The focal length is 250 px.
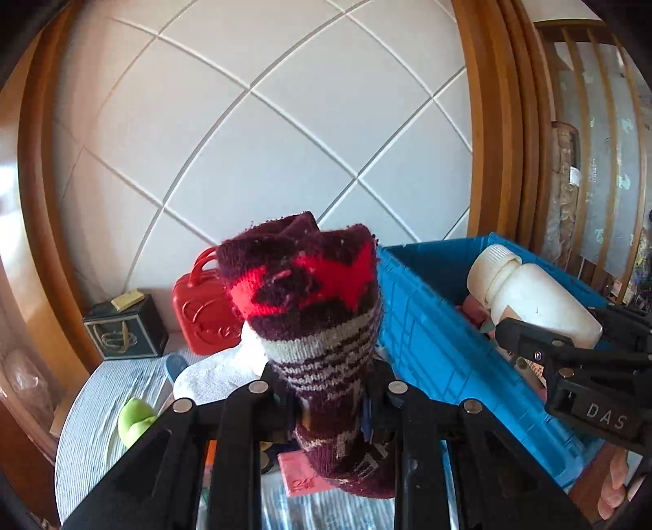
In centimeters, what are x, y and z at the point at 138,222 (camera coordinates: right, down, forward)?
(-55.5, -16.0, 58.3)

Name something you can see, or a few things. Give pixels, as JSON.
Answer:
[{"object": "sock", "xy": [313, 310]}]

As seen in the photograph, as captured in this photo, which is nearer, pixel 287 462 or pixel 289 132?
pixel 287 462

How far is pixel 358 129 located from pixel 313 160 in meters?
0.163

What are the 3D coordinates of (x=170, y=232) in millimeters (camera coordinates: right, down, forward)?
(-452, -126, 626)

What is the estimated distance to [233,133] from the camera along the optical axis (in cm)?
55.9

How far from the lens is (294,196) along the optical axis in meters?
0.677

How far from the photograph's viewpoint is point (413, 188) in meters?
0.746

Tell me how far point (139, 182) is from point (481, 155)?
1.060 metres

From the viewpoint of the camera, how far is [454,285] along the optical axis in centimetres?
62.6

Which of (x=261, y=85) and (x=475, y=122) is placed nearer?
(x=261, y=85)

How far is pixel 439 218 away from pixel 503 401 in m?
0.745

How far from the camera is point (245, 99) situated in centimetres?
52.4

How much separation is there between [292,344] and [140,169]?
2.501 feet

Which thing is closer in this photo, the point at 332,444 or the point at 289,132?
the point at 332,444

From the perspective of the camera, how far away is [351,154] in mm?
659

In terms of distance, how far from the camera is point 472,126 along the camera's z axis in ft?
2.046

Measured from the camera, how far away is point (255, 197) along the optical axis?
652 mm
